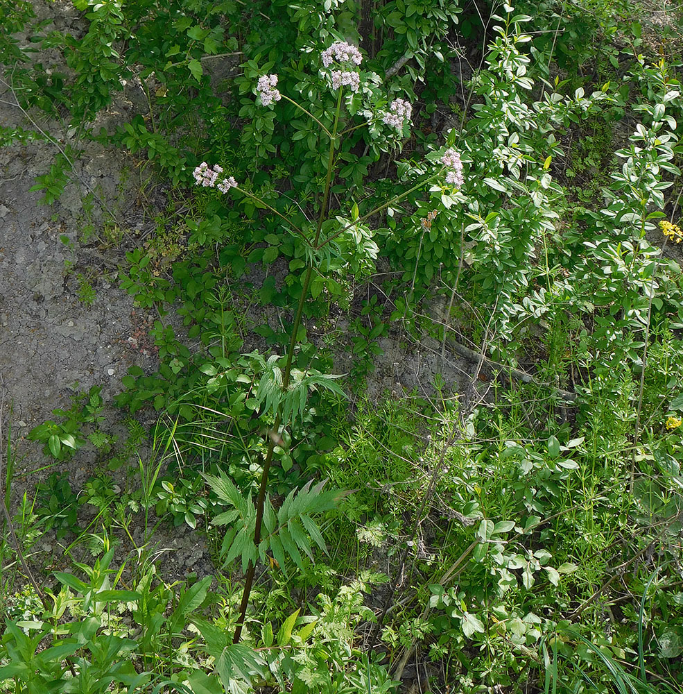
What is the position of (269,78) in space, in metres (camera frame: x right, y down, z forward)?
(-0.24, -0.90, 2.11)

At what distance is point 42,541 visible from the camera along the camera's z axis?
271cm

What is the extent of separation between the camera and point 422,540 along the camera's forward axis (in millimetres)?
2691

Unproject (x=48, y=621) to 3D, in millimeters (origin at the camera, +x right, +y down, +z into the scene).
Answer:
(-1176, 1100, 2510)

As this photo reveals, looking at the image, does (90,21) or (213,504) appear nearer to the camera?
(213,504)

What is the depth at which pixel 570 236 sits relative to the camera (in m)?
3.29

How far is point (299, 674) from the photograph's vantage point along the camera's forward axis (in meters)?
2.11

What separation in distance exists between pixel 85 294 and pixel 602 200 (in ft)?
9.81

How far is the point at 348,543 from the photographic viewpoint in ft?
8.94

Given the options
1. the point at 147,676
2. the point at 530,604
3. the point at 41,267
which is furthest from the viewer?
the point at 41,267

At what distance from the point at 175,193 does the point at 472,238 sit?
1604mm

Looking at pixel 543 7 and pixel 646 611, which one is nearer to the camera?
pixel 646 611

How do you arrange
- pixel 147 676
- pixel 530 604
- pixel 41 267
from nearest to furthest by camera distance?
pixel 147 676 → pixel 530 604 → pixel 41 267

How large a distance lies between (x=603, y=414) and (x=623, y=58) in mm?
2654

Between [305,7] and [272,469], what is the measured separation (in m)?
2.07

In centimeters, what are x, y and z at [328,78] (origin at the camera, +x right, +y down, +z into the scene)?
(-6, -118, 276)

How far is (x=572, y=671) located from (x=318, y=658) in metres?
1.00

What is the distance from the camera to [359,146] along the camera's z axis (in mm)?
3361

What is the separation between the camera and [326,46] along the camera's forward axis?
9.18 ft

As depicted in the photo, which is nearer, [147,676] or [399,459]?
[147,676]

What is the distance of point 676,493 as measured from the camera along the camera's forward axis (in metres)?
2.51

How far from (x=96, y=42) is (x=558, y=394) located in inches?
110

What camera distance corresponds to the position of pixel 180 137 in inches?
133
